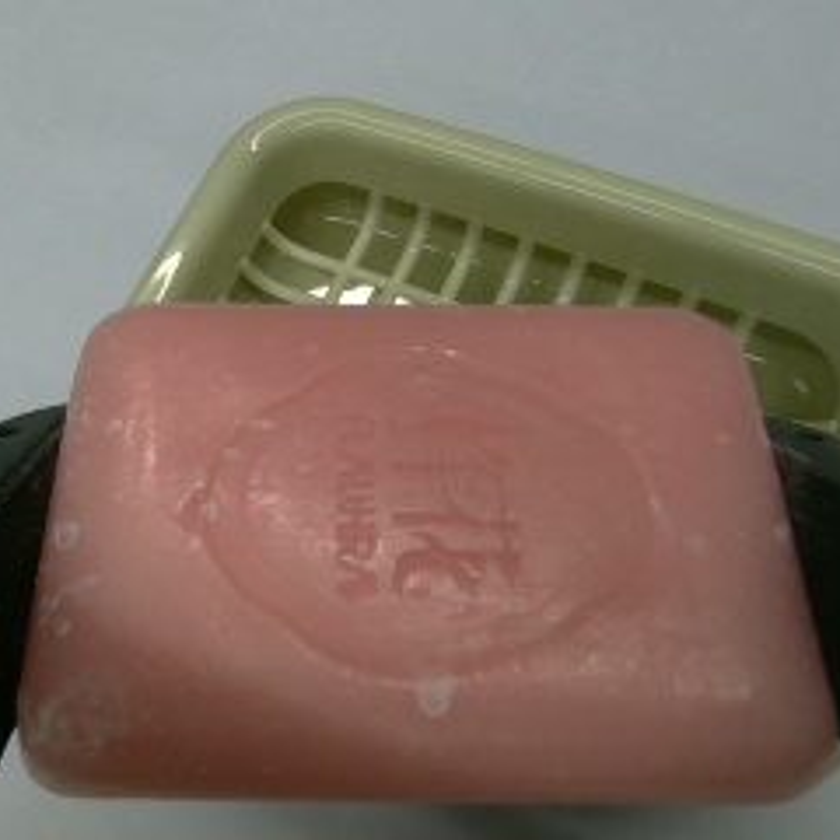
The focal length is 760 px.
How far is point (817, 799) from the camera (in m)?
0.119
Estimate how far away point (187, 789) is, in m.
0.066
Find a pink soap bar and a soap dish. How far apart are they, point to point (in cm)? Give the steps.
Pink soap bar: at (421, 582), depth ≈ 6.9 cm
Soap dish: at (365, 204), depth ≈ 14.5 cm
Gap in the image plane ≈ 5.6 cm
Depth gap = 14.5 - 6.9 = 7.6 cm
Total distance = sqrt(gap in the image plane^2 + depth gap^2) = sqrt(5.6^2 + 7.6^2) = 9.4 cm
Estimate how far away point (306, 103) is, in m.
0.138
